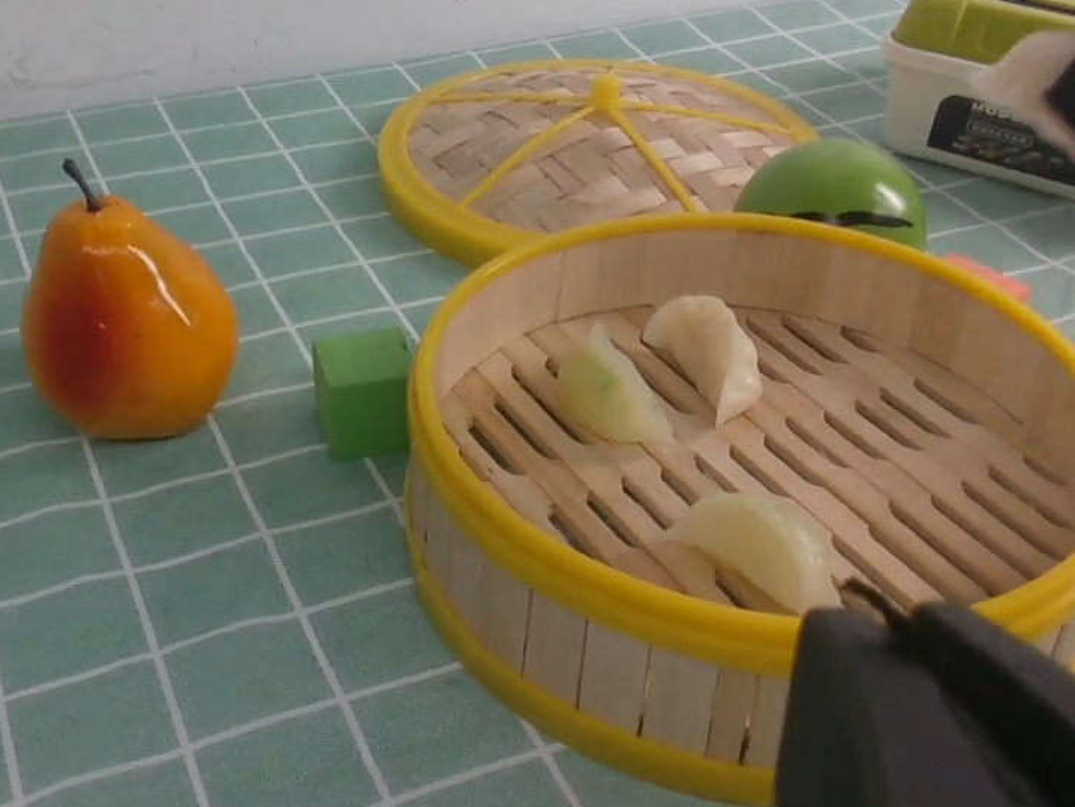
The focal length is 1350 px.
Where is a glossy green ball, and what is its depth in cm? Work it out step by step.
Position in the image: (832, 198)
Edges: (759, 168), (922, 202)
Size in pixels = sqrt((922 - 759)^2 + (202 - 168)^2) = 167 px
True size ≈ 6.4 cm
Distance from the camera = focal length * true size / size in pixels = 1350 * 6.4 / 167 = 51.7 cm
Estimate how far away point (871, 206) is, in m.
0.528
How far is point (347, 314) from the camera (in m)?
0.580
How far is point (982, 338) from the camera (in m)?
0.464
